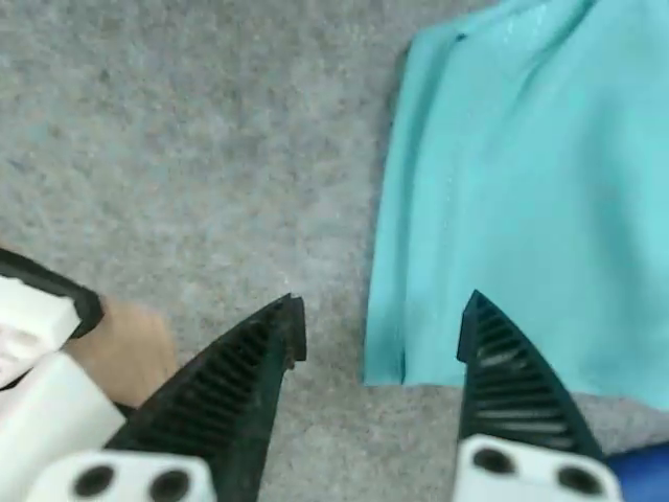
Depth reading at point <636, 151> in cm? A rough figure will do. Number only.
=> 13
Depth reading at point <220, 196> in cm? A rough figure will do. Number only.
=> 13
Depth reading at point <235, 355> in cm? A rough figure will do. Number only.
=> 11
Depth reading at point <576, 227> in cm? A rough figure will do. Number only.
=> 14
Depth reading at point <27, 106> in cm? A rough figure will do. Number only.
=> 12
Depth reading at point <280, 258> in cm? A rough figure will do. Number only.
=> 14
How far away does point <398, 252> sit from the point where this was shot in cm? A rough figure will do. Number only.
=> 14
